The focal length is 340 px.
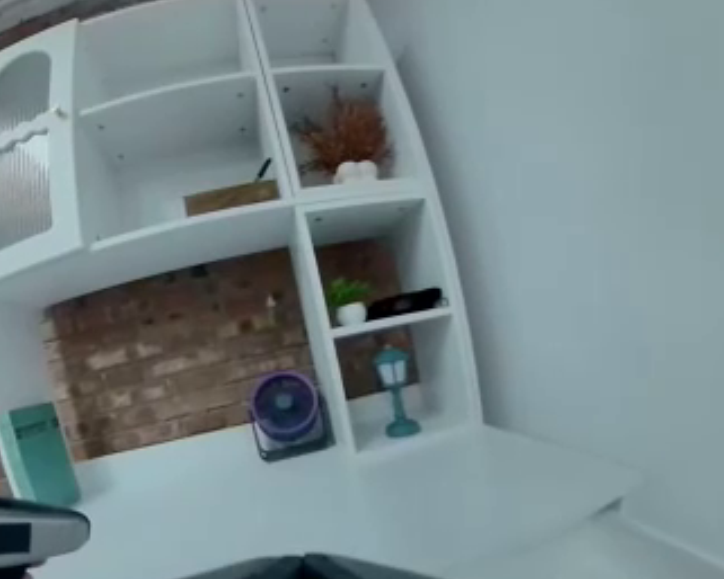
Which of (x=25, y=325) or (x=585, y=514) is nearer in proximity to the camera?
(x=585, y=514)

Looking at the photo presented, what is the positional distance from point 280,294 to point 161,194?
41.4 cm

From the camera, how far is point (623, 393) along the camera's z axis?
1.658 feet

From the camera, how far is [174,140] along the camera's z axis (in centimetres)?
78.9

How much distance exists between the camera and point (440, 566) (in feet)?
0.86

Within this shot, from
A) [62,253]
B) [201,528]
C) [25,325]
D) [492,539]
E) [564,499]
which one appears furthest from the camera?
[25,325]

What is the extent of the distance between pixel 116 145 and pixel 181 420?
2.377 ft

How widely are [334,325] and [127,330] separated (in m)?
0.57

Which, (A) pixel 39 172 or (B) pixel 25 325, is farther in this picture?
(B) pixel 25 325

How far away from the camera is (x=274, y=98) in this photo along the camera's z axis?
27.41 inches

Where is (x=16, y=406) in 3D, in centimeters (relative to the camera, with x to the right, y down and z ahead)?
(-72.5, 20.1, 47.2)

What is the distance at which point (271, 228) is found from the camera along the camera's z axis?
736 mm

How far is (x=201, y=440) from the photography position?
0.71m

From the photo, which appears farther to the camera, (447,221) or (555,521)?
(447,221)

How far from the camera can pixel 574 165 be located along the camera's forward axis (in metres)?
0.57

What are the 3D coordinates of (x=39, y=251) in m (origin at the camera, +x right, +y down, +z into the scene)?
(-0.587, -0.111, 0.485)

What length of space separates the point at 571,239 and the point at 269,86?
2.162 ft

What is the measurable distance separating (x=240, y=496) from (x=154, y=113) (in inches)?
32.64

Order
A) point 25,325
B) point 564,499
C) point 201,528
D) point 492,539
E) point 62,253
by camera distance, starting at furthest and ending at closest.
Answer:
point 25,325, point 62,253, point 201,528, point 564,499, point 492,539

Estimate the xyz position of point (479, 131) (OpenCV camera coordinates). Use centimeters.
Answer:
(26.2, -35.7, 76.5)

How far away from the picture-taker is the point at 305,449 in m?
0.69

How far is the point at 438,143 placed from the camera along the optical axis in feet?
2.96

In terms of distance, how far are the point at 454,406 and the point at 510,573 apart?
1.384 ft
